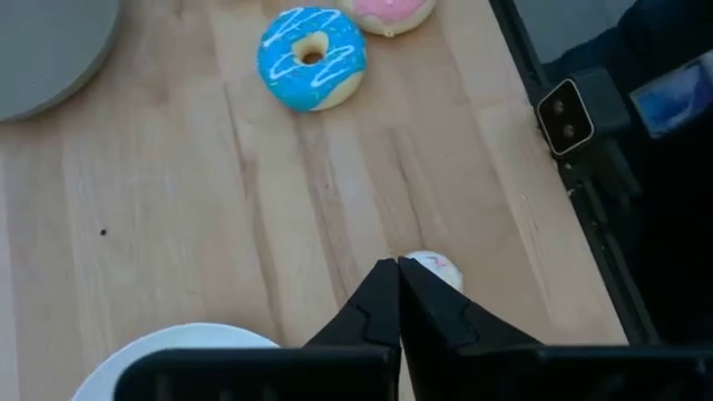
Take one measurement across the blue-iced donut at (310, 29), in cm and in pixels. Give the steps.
True size ~ 8.1 cm
Edge pixels: (257, 59), (365, 59)
Apparent size = 365 - 257 = 108 px
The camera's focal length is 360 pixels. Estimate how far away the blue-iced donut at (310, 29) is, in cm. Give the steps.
Distance = focal length * true size / apparent size = 360 * 8.1 / 108 = 27.0 cm
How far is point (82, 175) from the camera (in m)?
0.29
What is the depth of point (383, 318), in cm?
6.8
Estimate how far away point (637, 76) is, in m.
0.32
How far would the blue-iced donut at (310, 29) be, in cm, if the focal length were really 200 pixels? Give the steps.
Distance = focal length * true size / apparent size = 200 * 8.1 / 108 = 15.0 cm
